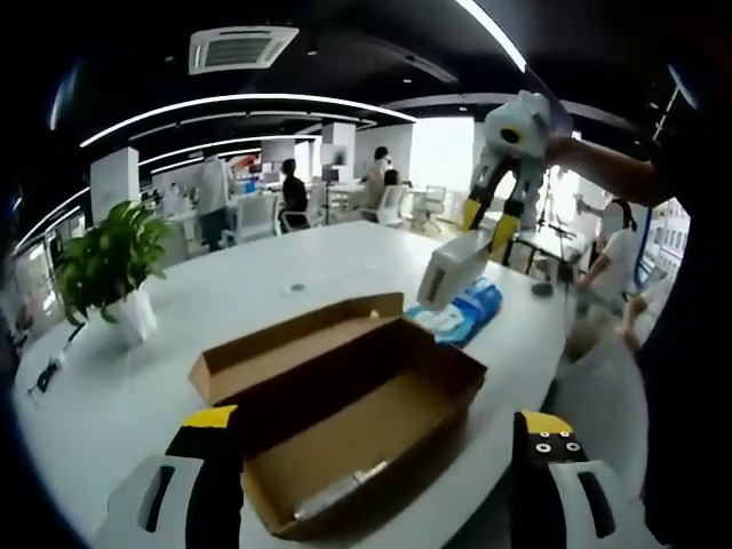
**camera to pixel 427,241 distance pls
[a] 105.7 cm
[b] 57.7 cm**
a

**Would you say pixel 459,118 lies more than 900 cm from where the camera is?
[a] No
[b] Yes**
a

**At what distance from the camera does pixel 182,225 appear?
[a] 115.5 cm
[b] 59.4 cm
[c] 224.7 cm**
c

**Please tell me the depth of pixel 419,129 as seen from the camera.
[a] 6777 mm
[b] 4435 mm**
b

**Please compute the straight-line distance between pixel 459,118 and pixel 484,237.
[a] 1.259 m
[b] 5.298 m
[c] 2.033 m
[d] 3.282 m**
b

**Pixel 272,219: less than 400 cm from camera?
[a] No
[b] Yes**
b

